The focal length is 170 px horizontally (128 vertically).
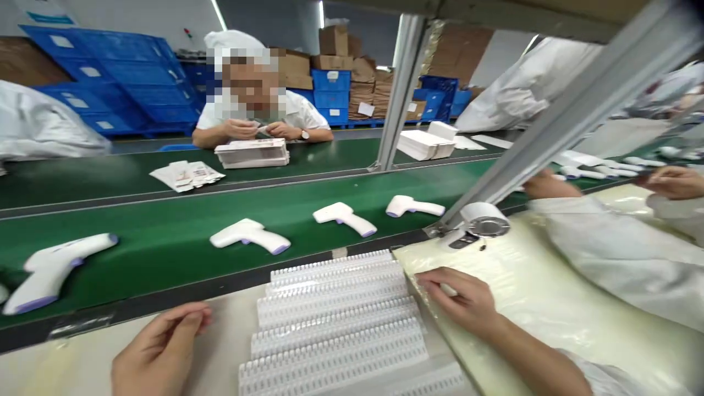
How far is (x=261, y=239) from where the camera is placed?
1.137 feet

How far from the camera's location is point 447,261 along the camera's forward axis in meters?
0.334

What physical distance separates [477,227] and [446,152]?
0.591 metres

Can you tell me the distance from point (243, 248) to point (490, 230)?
447mm

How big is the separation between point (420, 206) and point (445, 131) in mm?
563

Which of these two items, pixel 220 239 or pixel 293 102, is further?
pixel 293 102

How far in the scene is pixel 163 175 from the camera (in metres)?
0.506

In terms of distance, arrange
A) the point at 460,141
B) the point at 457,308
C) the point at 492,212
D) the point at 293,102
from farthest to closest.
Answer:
the point at 460,141, the point at 293,102, the point at 492,212, the point at 457,308

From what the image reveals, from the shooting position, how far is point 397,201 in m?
0.465

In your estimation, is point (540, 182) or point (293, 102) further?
point (293, 102)

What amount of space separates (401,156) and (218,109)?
897 mm

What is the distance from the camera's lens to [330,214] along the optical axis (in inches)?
16.19

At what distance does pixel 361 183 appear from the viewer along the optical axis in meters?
0.574

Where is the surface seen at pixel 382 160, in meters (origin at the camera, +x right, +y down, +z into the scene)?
(0.083, -0.157, 0.583)

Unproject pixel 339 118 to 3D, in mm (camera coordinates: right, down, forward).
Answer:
(-284, -1565, 2655)

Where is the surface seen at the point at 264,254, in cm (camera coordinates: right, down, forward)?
(-18.9, 16.0, 34.6)

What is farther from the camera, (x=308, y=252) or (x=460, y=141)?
(x=460, y=141)

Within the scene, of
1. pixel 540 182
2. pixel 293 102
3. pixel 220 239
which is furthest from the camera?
pixel 293 102

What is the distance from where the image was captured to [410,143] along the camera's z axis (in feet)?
2.284

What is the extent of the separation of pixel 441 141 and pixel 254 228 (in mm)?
767

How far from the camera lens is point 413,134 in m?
0.734

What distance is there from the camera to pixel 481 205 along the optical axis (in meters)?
0.278

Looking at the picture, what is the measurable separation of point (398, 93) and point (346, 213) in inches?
15.64
